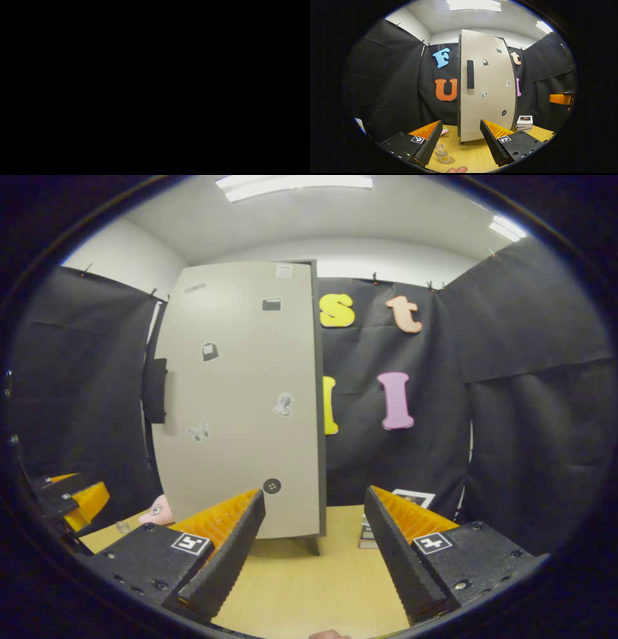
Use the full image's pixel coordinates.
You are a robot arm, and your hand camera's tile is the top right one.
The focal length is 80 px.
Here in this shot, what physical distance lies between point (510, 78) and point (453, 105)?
65.1 cm

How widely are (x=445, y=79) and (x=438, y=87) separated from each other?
133 millimetres

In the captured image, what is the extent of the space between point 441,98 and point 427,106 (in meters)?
0.232

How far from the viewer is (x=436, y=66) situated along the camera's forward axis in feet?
3.086

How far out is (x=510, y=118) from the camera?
0.398 m

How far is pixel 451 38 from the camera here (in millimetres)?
1384

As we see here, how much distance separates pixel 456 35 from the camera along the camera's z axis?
138.5 cm

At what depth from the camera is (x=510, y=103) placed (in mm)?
407

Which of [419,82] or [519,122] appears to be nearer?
[519,122]

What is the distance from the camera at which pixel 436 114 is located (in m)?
0.836

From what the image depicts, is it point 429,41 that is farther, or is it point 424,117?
point 429,41

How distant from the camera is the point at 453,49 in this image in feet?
3.235

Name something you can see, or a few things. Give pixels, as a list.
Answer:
- bottle (441, 156)
- cabinet door (486, 87)
- pink toy (443, 131)
- wooden table (473, 154)
- coaster (452, 159)

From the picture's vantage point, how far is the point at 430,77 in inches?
35.57

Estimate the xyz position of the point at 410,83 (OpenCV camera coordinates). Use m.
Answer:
(-0.619, -0.054, 0.753)

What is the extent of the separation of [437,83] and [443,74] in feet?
0.486

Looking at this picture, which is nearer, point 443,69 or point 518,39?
point 443,69

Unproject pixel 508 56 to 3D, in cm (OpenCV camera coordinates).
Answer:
(32.9, -25.7, 45.5)
